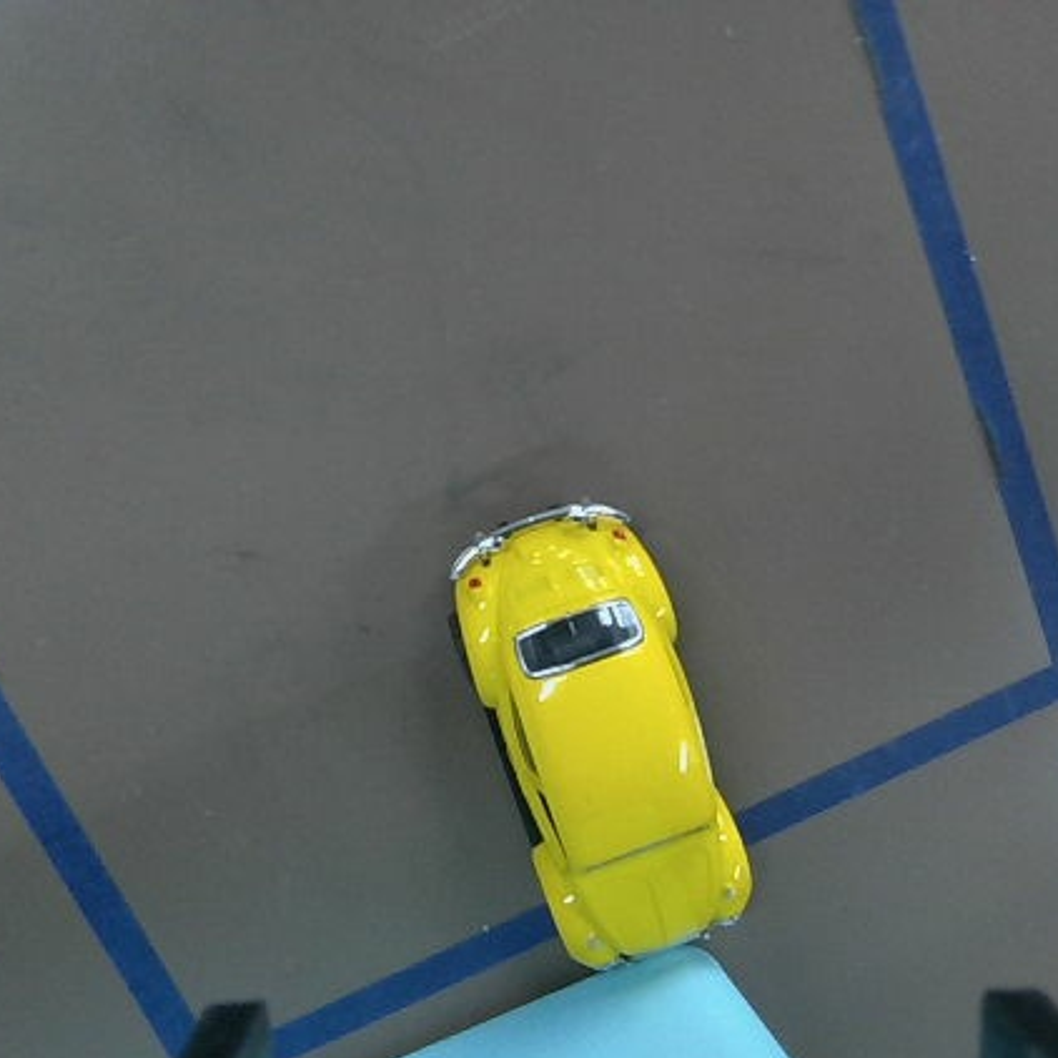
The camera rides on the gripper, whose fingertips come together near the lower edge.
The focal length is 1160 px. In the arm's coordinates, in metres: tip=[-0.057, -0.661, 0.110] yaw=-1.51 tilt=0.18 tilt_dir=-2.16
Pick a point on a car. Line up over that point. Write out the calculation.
Car: pixel (562, 625)
Going straight down, the gripper lands at: (529, 795)
Gap right in the picture ≈ 0.007 m
Gap up in the picture ≈ 0.037 m
Picture right, in the arm's axes = (cos(yaw), sin(yaw)) = (cos(-1.51), sin(-1.51)) = (0.061, -0.998)
Picture up, in the arm's axes = (-sin(yaw), cos(yaw)) = (0.998, 0.061)
Move = gap right · picture right + gap up · picture up = 0.007 · (0.061, -0.998) + 0.037 · (0.998, 0.061) = (0.037, -0.005) m
Target = tip + move = (-0.057, -0.661) + (0.037, -0.005) = (-0.020, -0.666) m
Distance to move = √(0.037² + (-0.005)²) = 0.037 m
Already lined up (within 0.02 m)? 0.037 ≥ 0.02, so no
